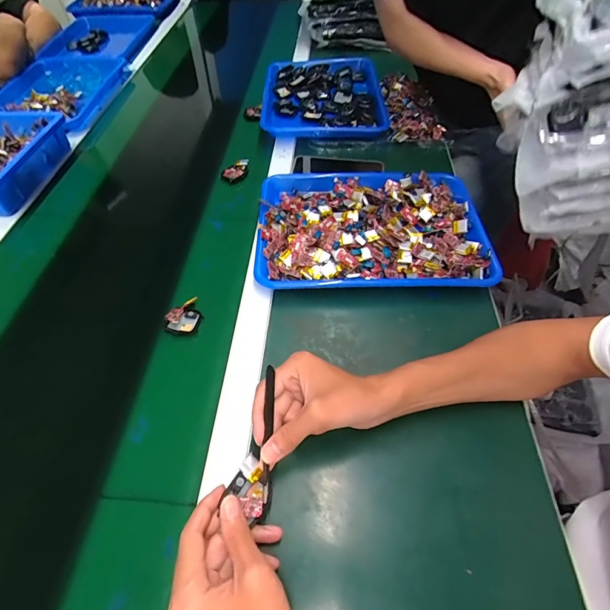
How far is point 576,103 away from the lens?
41.8 centimetres

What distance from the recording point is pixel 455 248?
1.779ft

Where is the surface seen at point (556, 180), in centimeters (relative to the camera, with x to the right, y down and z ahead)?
(29.9, -14.7, 44.5)

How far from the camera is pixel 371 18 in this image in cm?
92.9

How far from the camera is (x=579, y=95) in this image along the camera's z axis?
0.41m

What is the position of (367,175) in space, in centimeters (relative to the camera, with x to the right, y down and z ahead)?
(10.3, -21.4, 61.9)

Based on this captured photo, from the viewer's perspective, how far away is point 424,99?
2.641ft

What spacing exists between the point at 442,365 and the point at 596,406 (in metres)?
0.52

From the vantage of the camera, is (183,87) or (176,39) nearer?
(176,39)

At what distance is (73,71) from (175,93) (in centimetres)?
65.8

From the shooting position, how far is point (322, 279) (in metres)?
0.50

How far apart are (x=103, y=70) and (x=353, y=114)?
0.66m

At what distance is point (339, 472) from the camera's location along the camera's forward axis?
36.9 cm

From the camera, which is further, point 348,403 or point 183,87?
point 183,87

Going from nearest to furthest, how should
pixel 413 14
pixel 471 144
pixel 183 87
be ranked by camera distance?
pixel 413 14, pixel 471 144, pixel 183 87

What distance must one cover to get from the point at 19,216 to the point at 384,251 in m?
0.60

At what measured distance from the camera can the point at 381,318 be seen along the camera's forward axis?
492 mm

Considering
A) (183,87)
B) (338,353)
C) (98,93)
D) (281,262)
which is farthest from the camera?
(183,87)

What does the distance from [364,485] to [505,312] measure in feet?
1.99

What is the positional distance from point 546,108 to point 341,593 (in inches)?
21.72

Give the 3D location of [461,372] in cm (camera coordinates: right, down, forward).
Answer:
(15.4, 6.6, 36.9)

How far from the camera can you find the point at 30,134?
2.381 ft
